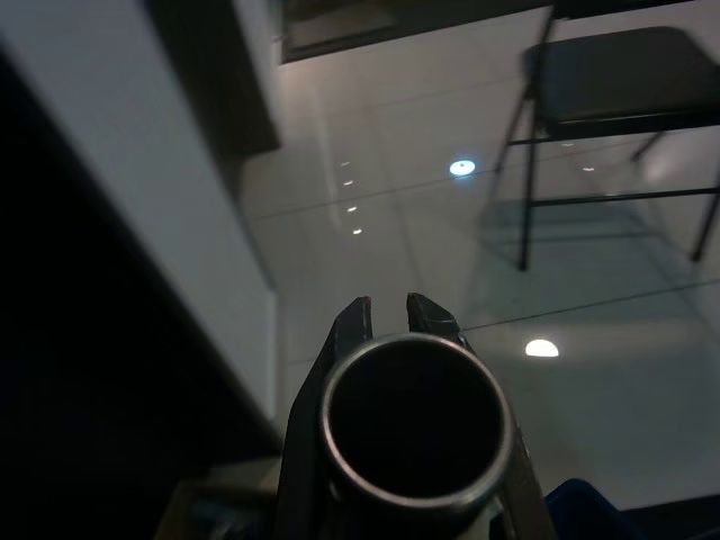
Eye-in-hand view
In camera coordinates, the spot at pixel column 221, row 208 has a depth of 741 mm.
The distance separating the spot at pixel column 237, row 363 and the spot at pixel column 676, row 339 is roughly 775 mm.
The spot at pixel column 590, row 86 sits 822 mm from the camera.
